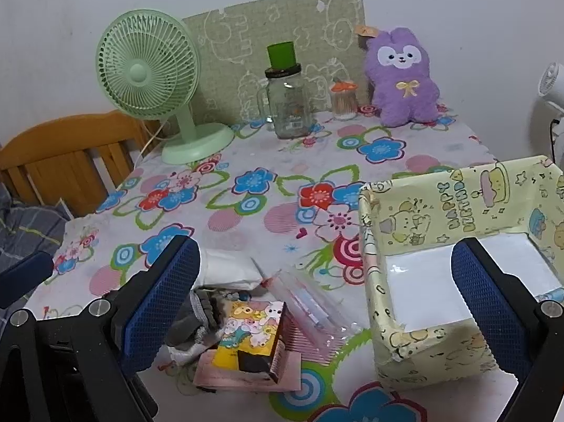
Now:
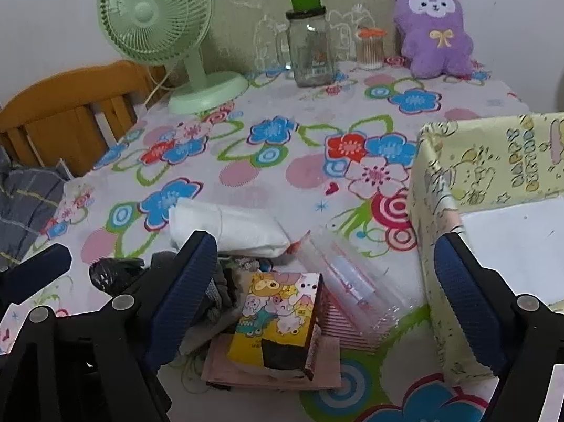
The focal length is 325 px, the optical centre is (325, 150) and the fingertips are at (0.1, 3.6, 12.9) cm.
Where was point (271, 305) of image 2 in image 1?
[246, 325]
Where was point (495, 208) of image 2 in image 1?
[436, 247]
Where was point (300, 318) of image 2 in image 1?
[267, 335]
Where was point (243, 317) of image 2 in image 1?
[225, 335]
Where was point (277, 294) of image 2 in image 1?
[250, 317]
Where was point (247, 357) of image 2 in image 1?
[226, 363]
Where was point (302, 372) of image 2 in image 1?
[268, 375]
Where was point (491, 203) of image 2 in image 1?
[432, 243]
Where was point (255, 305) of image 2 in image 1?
[234, 326]
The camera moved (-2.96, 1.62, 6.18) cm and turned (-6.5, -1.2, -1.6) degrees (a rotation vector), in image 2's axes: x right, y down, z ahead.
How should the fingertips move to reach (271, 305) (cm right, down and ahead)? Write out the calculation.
Match in image 1: (246, 325)
Lens distortion: too large to triangulate
Depth ≈ 18.7 cm
Right of the camera ≈ -3.4 cm
Down from the camera ≈ 9.9 cm
From the fingertips = (right, down, depth) - fingertips = (-3.4, 9.9, 18.7) - (0.1, 3.6, 12.9) = (-3.5, 6.3, 5.8) cm
Would closing now pinch that exact spot? no
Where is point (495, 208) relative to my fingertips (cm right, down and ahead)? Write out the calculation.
Match in image 1: (436, 247)
Lens distortion: too large to triangulate
Depth ≈ 24.7 cm
Right of the camera ≈ 14.6 cm
Down from the camera ≈ 5.0 cm
From the fingertips = (right, down, depth) - fingertips = (14.6, 5.0, 24.7) - (0.1, 3.6, 12.9) = (14.5, 1.4, 11.8) cm
Would closing now pinch that exact spot? no
